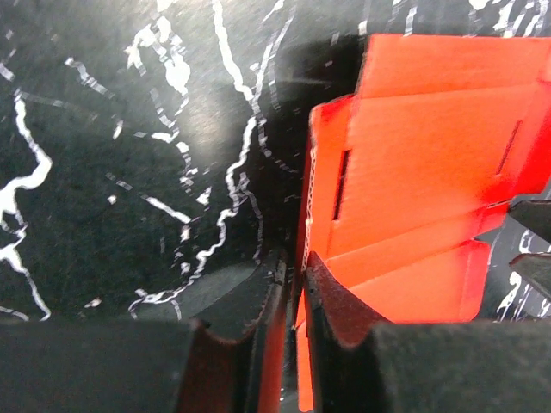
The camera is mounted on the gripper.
In this image, the depth of the surface at [356, 292] is roughly 7.8 inches.
When the surface at [47, 192] and the surface at [154, 251] are compared by distance to the camera, the closer is the surface at [47, 192].
In this image, the depth of the surface at [9, 188] is roughly 4.1 inches.
The camera is separated from the surface at [176, 180] by 4.9 inches.
The surface at [37, 289] is at a depth of 4.7 inches.
